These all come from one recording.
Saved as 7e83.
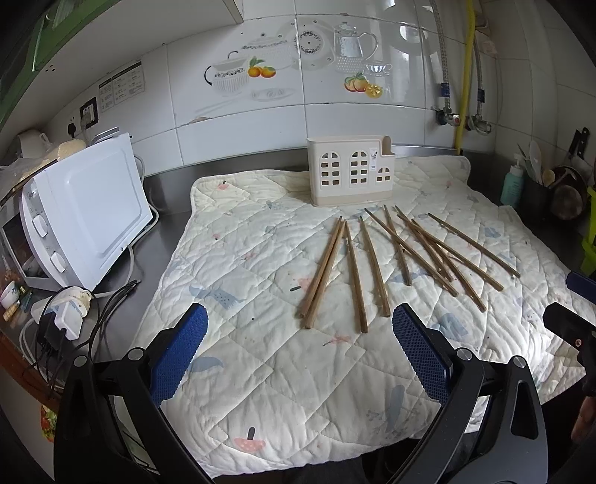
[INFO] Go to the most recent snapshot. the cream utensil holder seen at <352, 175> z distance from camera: 46cm
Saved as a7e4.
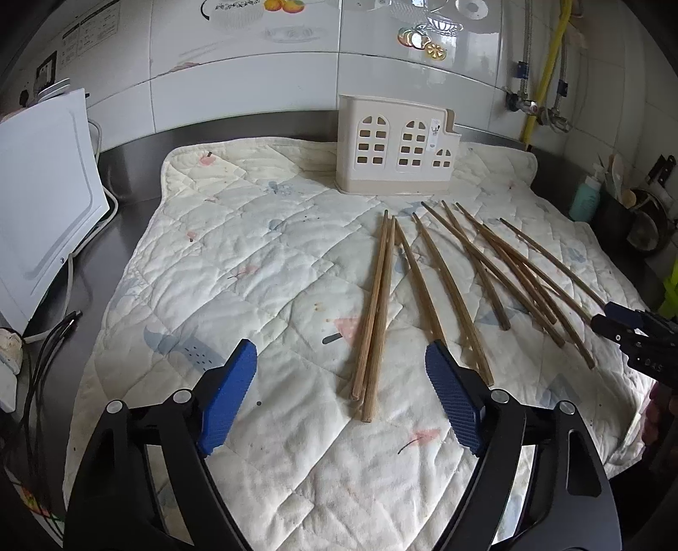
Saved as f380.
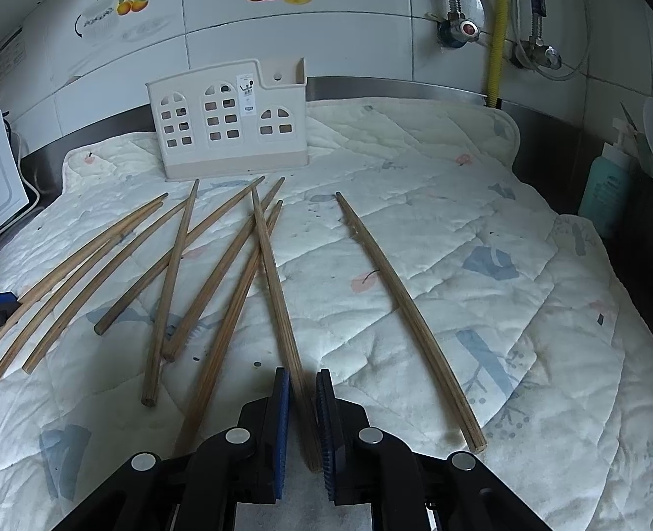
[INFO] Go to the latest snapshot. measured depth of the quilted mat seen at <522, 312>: 16cm
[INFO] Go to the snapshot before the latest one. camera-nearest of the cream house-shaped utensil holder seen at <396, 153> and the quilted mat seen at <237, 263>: The quilted mat
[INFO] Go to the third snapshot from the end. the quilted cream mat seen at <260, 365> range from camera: 20cm
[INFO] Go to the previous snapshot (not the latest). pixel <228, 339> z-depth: 17cm
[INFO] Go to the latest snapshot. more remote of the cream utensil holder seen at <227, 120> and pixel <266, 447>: The cream utensil holder seen at <227, 120>
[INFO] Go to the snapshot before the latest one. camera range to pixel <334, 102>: 38cm
